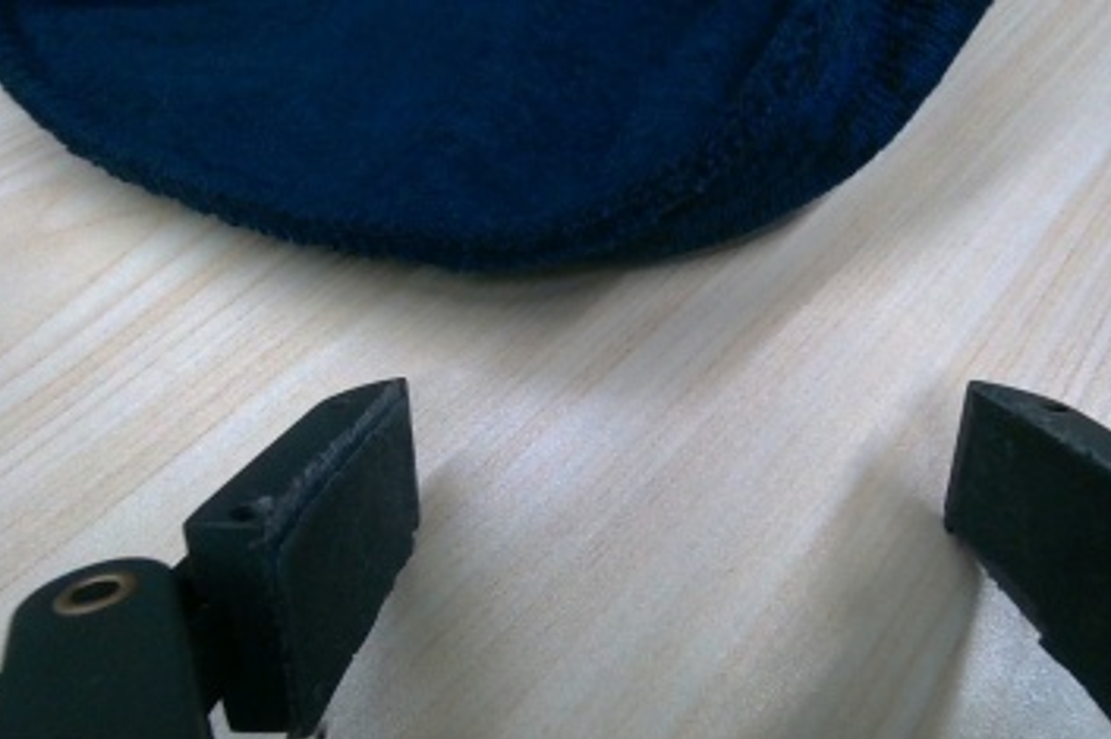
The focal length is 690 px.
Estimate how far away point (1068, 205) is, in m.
0.134
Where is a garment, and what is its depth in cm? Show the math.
Location: (476, 127)
Edge pixels: (55, 135), (895, 135)
Span in pixels = 895 - 55 = 840 px
True span ≈ 14.9 cm
Distance from the camera = focal length × true span / span in pixels = 690 × 14.9 / 840 = 12.2 cm
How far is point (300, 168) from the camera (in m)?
0.118
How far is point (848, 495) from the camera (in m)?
0.106
